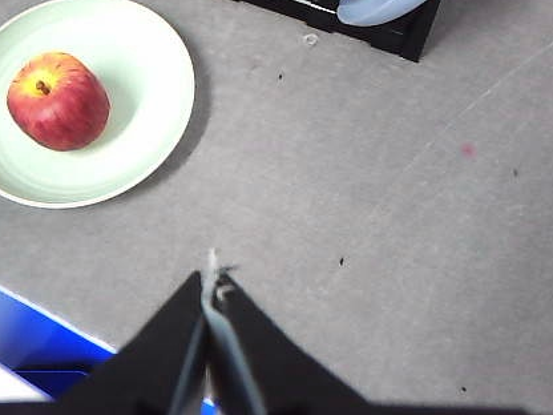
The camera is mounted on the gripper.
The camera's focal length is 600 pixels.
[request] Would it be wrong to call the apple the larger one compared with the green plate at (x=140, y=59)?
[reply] yes
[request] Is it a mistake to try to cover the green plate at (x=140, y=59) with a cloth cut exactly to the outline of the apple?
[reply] yes
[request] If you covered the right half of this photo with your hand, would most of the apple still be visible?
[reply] yes
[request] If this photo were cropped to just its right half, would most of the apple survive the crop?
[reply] no
